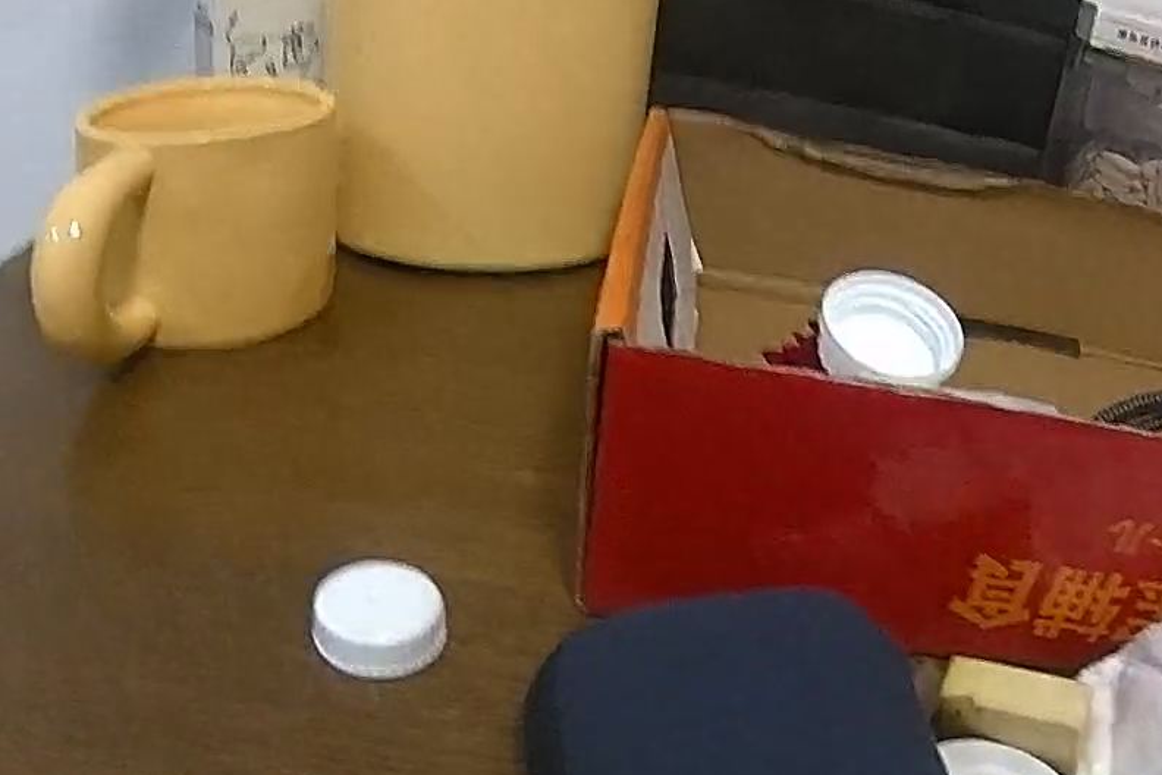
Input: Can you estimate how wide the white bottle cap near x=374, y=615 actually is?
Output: Looks like 2.9cm.
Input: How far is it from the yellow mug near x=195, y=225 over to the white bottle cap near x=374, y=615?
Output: I'd say 17.2cm.
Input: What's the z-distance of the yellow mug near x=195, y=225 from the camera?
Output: Maybe 32.0cm.
